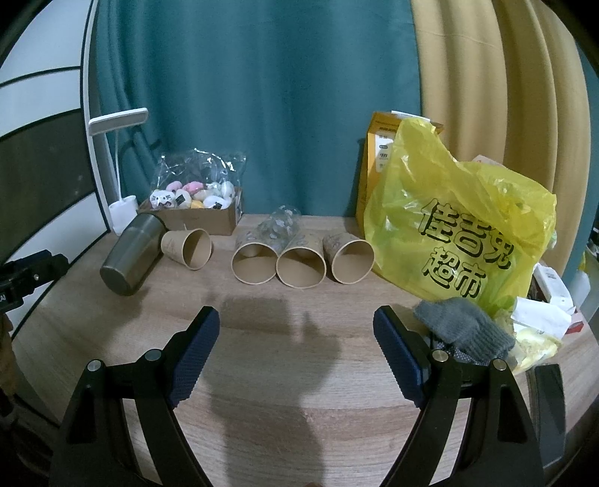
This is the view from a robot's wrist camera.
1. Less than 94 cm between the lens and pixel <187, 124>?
yes
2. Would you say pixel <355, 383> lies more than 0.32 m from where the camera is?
no
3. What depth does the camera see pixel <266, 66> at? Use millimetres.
399 mm
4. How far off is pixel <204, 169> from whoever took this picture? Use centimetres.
49.7 cm
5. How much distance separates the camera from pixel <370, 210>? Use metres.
0.389 m
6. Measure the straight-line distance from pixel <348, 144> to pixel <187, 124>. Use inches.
15.7 in
